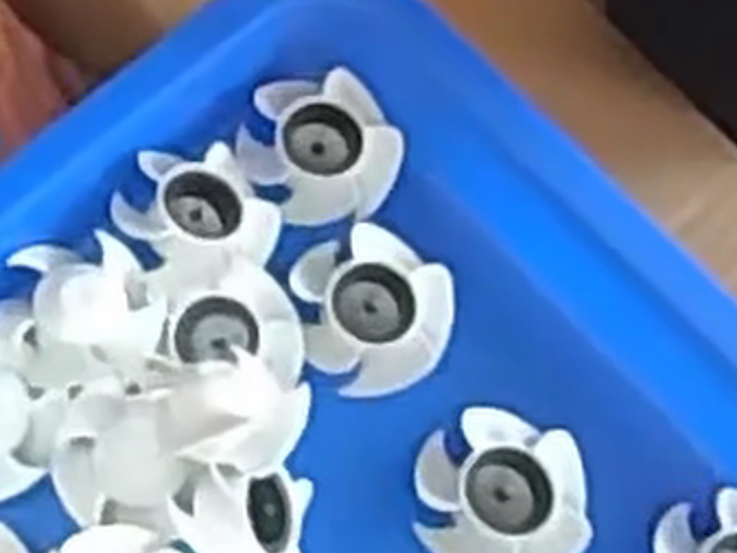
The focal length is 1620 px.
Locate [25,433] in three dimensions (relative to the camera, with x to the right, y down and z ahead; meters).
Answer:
(-0.090, 0.042, 0.421)

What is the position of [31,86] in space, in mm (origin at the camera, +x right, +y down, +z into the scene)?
(-98, -55, 464)

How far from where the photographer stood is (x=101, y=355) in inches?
16.68

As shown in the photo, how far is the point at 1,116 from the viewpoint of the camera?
1.465 ft

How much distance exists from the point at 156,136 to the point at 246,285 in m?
0.051

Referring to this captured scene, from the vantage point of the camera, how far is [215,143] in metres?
0.457

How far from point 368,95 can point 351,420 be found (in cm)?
9.2

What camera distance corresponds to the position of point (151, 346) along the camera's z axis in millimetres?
429

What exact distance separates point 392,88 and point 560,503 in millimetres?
123

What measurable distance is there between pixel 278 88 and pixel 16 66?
3.00 inches

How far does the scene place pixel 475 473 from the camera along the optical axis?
0.444 m

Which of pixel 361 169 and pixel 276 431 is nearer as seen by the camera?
pixel 276 431

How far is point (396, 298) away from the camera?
1.482ft

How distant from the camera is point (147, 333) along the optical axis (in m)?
0.430

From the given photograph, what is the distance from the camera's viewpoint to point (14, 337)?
42.5 cm

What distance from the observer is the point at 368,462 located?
0.450 meters

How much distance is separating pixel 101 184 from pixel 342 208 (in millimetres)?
68

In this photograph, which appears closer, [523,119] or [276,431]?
[276,431]

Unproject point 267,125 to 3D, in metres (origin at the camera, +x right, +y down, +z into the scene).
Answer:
(-0.029, -0.043, 0.465)

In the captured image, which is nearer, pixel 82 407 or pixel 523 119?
pixel 82 407

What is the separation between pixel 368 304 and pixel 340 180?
36 mm
